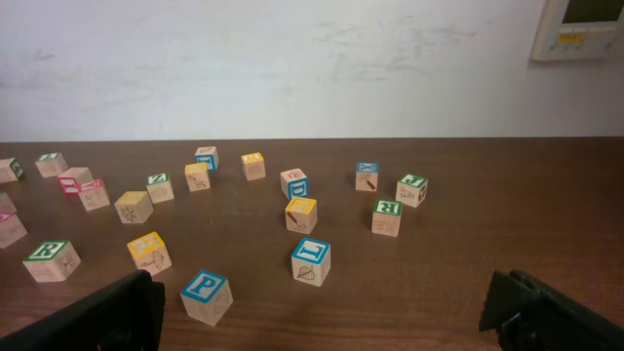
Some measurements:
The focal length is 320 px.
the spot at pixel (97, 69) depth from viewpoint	60.4 centimetres
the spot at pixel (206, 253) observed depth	36.1 centimetres
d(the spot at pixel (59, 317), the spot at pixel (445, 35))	61.8 centimetres
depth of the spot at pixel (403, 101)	60.4 centimetres
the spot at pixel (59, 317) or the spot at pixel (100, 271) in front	The spot at pixel (59, 317)
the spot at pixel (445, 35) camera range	54.1 centimetres
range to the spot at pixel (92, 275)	33.7 centimetres
